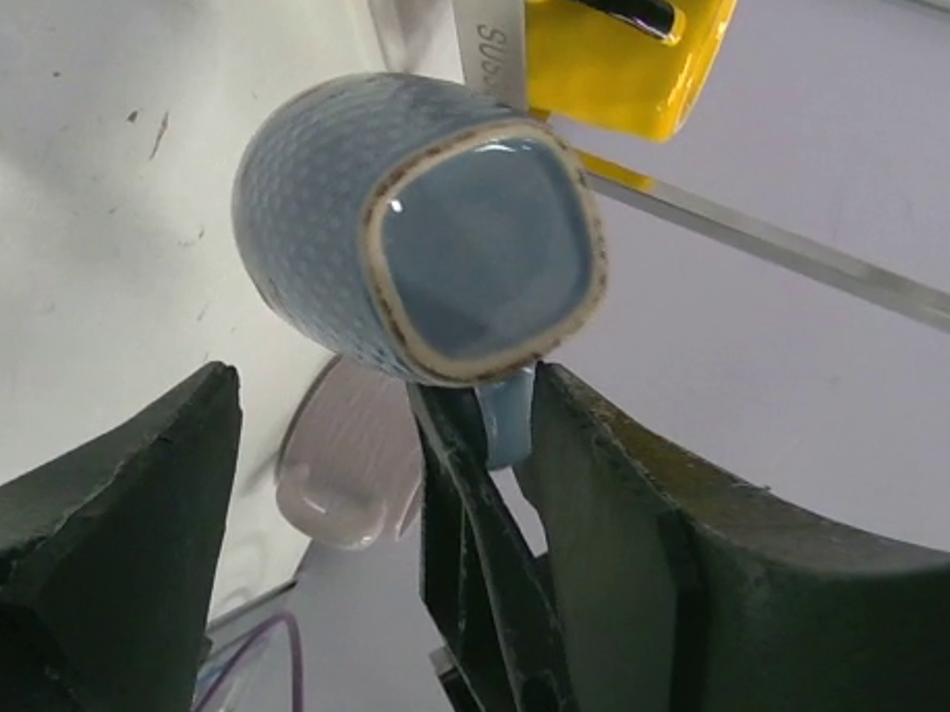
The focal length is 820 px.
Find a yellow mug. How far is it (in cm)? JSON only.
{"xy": [602, 75], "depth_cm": 31.6}
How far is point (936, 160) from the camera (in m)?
0.695
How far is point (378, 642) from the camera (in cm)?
71.2
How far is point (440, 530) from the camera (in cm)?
22.1
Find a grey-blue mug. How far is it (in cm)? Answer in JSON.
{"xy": [417, 225], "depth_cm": 13.2}
